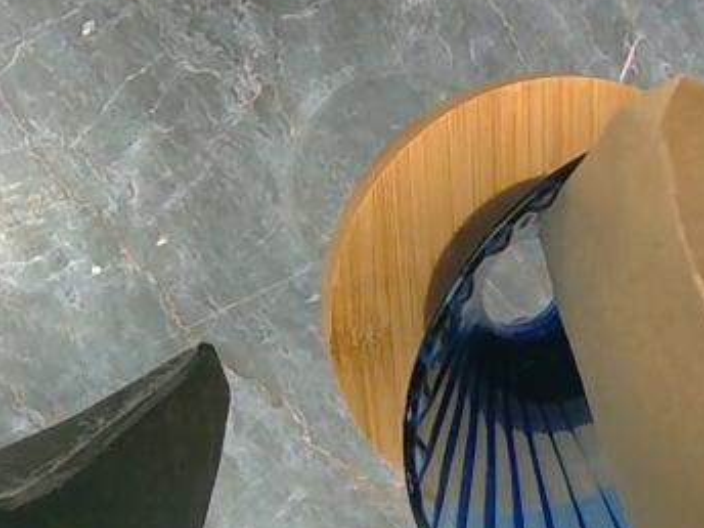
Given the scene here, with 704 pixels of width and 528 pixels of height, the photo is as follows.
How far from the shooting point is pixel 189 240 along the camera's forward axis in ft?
1.045

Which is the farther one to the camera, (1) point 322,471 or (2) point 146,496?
(1) point 322,471

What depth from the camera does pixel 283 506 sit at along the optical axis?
354mm

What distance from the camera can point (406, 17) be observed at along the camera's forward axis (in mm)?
311

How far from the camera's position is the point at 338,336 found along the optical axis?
18.3 cm

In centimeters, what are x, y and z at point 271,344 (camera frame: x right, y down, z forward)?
(-2.9, 3.0, 33.5)

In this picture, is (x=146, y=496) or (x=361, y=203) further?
(x=361, y=203)

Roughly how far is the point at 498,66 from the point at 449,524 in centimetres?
21.5

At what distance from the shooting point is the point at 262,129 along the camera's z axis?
1.025ft

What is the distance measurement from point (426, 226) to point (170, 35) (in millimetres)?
156

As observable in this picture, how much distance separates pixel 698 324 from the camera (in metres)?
0.114

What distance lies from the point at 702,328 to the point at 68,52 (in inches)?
9.41

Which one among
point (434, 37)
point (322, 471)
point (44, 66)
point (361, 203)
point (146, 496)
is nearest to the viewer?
point (146, 496)

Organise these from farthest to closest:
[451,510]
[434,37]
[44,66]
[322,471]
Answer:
1. [322,471]
2. [434,37]
3. [44,66]
4. [451,510]

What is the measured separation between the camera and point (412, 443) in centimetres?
13.3

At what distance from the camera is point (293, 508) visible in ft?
1.165

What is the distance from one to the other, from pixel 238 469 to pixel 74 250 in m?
0.103

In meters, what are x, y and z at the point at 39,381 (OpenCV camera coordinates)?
(-0.107, 0.041, 0.322)

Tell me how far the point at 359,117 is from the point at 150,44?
0.073 m

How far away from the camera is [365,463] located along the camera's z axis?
35.7cm

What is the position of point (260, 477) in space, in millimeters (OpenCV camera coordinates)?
(-34, 83, 349)

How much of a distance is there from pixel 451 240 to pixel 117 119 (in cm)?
16.2
